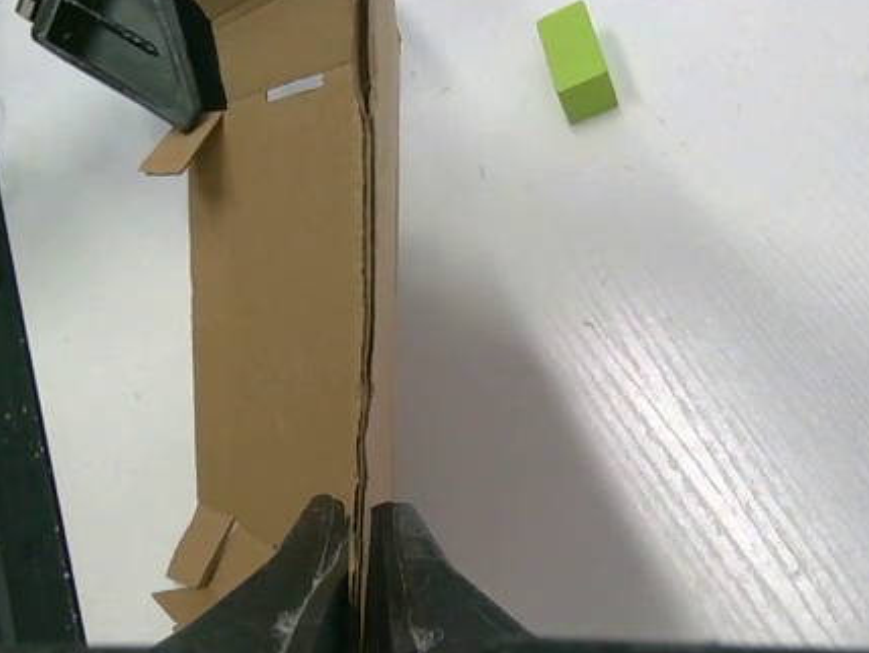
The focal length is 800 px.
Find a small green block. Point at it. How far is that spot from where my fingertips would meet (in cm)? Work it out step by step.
Where the fingertips would meet: pixel (362, 521), depth ≈ 14.9 cm
Small green block: pixel (576, 61), depth ≈ 37.4 cm
Ahead = object depth - fingertip depth = 37.4 - 14.9 = 22.5 cm
Right of the fingertips ≈ 9.7 cm
Down from the fingertips ≈ -18.9 cm
Distance = √(ahead² + right² + down²) = √(22.5² + 9.7² + (-18.9)²) = 30.9 cm
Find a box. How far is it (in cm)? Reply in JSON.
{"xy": [292, 185], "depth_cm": 29.0}
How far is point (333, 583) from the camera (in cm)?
10.0
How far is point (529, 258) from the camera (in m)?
0.38
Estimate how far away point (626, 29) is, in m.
0.40
